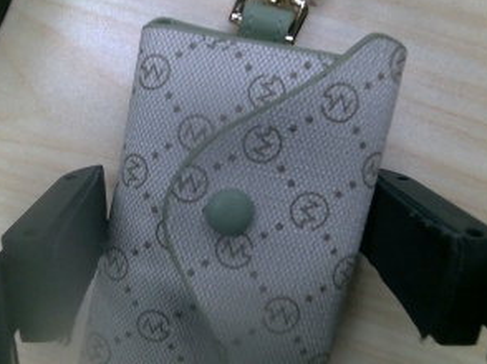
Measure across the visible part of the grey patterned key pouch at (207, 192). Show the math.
Physical span ≈ 5.9 cm
Edges: (120, 174), (363, 225)
Span in pixels = √((363 - 120)² + (225 - 174)²) = 248 px
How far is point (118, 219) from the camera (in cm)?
9.0
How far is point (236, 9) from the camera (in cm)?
9.7
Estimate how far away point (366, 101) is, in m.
0.08
